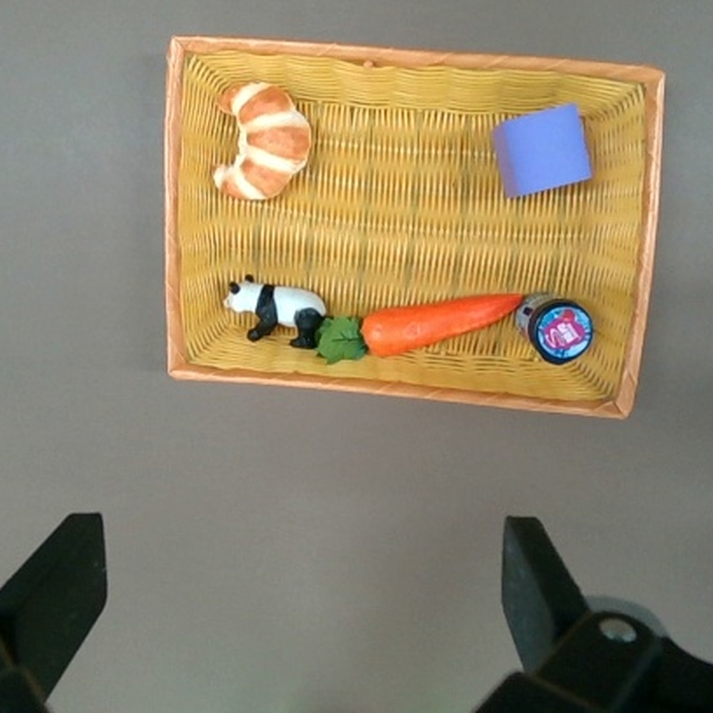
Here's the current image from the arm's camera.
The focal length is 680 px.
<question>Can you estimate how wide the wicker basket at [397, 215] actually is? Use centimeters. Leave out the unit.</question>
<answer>28.0</answer>
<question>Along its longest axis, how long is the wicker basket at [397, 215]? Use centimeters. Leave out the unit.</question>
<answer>39.7</answer>
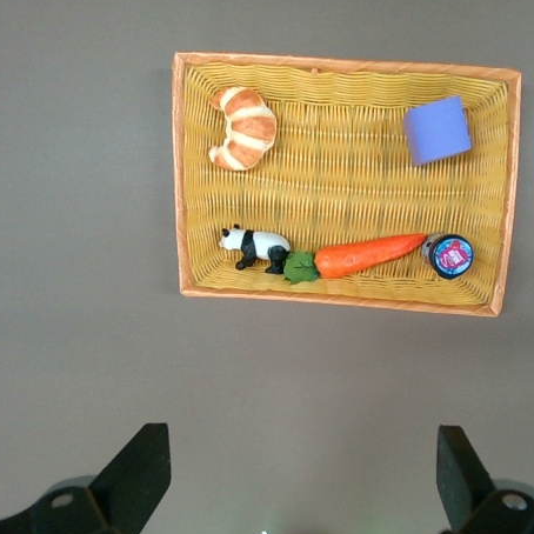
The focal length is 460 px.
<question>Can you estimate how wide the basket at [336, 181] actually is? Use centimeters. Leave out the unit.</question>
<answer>28.0</answer>
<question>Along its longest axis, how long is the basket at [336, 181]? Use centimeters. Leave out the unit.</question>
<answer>39.7</answer>
